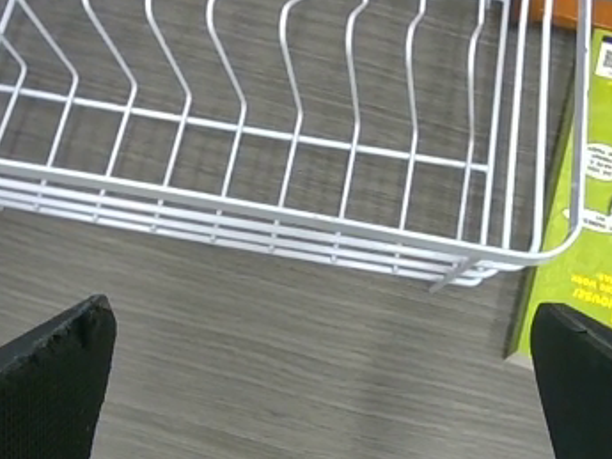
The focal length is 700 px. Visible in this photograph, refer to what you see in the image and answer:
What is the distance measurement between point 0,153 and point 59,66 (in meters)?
0.058

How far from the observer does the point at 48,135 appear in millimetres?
383

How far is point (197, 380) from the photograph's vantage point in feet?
1.114

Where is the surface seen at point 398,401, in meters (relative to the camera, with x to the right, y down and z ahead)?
(0.045, 0.084, 0.336)

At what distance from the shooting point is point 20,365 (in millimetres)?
107

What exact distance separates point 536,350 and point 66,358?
0.309 feet

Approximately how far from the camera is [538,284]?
0.332 meters

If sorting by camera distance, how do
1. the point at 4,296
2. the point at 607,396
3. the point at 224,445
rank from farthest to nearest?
the point at 4,296, the point at 224,445, the point at 607,396

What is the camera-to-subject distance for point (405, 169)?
377 mm

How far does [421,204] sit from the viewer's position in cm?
36.9

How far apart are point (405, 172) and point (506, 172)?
2.16 inches

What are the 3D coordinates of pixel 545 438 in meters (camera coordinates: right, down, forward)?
(0.116, 0.101, 0.329)

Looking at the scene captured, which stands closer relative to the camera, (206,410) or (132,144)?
(206,410)

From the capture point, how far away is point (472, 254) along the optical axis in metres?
0.247

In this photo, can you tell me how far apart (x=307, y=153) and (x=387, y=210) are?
54 millimetres

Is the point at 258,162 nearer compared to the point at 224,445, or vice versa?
the point at 224,445

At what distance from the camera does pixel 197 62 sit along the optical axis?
39.9 centimetres

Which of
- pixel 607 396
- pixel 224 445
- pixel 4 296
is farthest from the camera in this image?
pixel 4 296

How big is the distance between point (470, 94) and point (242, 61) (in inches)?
5.13

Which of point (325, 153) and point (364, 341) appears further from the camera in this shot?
point (325, 153)

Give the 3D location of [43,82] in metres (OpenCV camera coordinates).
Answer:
(-0.144, -0.081, 0.393)

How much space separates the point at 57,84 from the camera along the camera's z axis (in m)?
0.392

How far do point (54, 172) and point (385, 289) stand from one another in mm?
173
